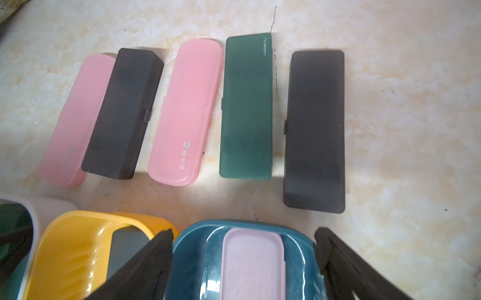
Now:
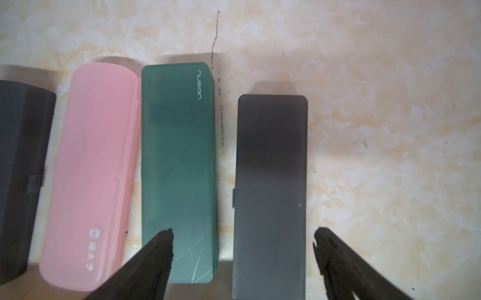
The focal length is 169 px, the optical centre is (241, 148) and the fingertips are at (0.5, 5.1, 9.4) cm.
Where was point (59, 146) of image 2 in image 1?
[166, 92]
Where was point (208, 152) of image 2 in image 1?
[269, 90]
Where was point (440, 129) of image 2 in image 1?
[461, 79]
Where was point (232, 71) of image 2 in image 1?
[285, 43]
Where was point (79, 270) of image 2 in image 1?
[174, 169]
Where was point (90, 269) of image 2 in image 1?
[182, 168]
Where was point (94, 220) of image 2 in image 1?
[187, 136]
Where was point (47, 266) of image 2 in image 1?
[152, 168]
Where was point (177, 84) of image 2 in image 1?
[249, 47]
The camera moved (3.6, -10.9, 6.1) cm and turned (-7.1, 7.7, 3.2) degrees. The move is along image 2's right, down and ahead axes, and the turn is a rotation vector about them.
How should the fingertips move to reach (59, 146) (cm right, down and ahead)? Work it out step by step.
Match in image 1: (166, 92)
Lens distortion: small, but non-square pixels can throw off triangulation
Estimated depth ≈ 17.9 cm
Right of the camera = (x - centre x) * depth / focal length = (59 - 241) * 17.9 / 169 = -19.3 cm
Down from the camera = (y - centre y) * depth / focal length = (146 - 148) * 17.9 / 169 = -0.2 cm
From the fingertips = (right, down, depth) - fingertips = (-19.3, -0.2, 17.9) - (0.5, 5.1, 9.4) = (-19.8, -5.3, 8.5) cm
Would the fingertips close on that exact spot? no
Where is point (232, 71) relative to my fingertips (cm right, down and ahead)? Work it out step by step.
Match in image 1: (285, 43)
Lens distortion: small, but non-square pixels can throw off triangulation
Estimated depth ≈ 19.5 cm
Right of the camera ≈ -1.0 cm
Down from the camera ≈ -8.2 cm
From the fingertips = (right, down, depth) - fingertips = (-1.0, -8.2, 19.5) - (0.5, 5.1, 9.4) = (-1.5, -13.3, 10.1) cm
Would the fingertips close on that exact spot? no
